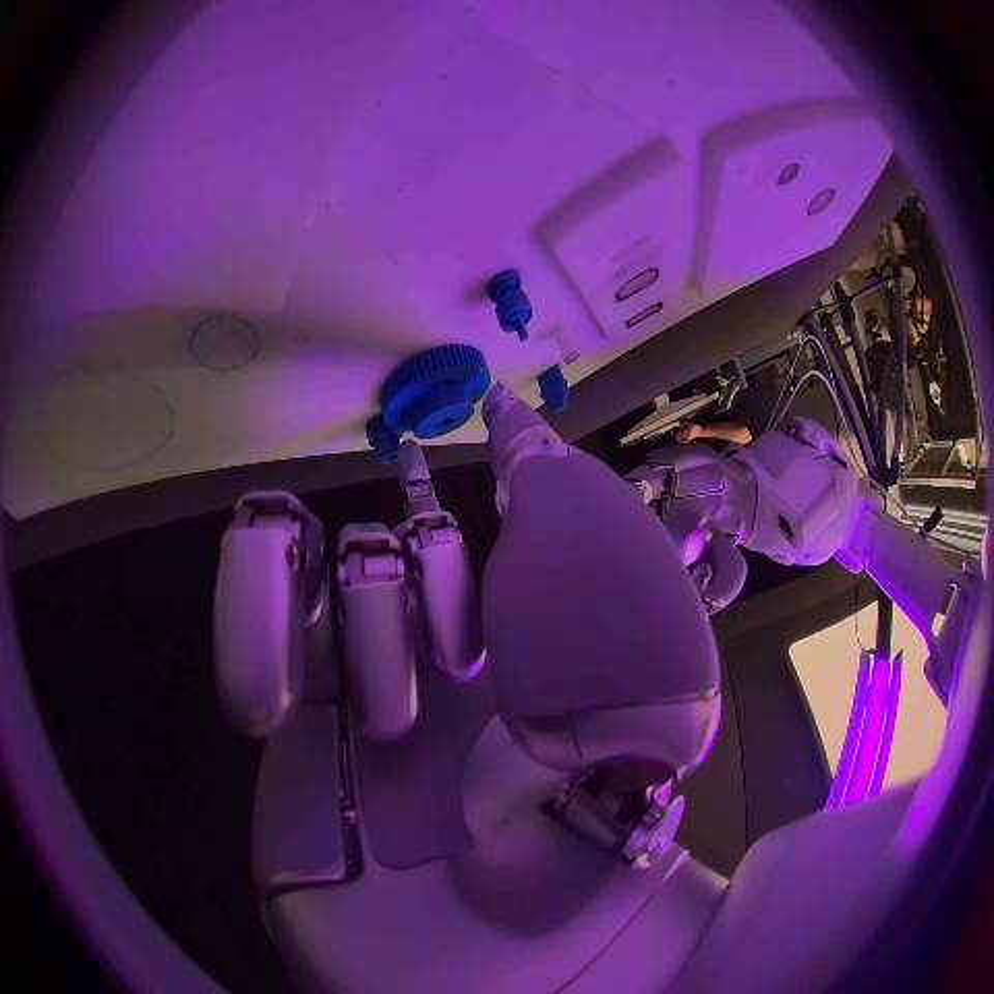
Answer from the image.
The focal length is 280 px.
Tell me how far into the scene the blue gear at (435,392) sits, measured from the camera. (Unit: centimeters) 13.0 centimeters
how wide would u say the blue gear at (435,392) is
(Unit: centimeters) 5.6 centimeters
